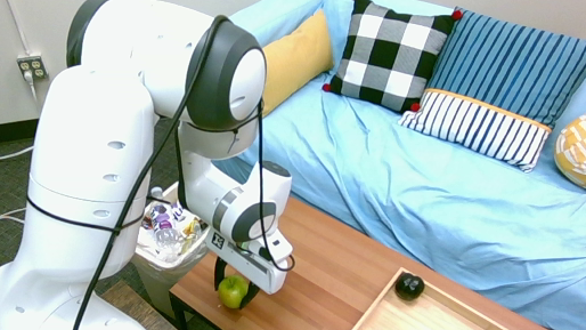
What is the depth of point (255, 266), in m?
0.95
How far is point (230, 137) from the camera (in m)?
0.61
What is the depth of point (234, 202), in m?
0.80
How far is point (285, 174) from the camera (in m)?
0.86
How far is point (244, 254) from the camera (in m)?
0.97
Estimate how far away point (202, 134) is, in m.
0.63
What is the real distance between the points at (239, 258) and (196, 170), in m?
0.26
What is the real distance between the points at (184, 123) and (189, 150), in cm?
4.4
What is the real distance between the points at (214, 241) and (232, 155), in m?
0.39
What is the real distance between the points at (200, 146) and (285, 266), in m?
0.37
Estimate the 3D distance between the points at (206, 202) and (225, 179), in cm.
5.6
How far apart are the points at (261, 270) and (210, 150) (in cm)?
36.9
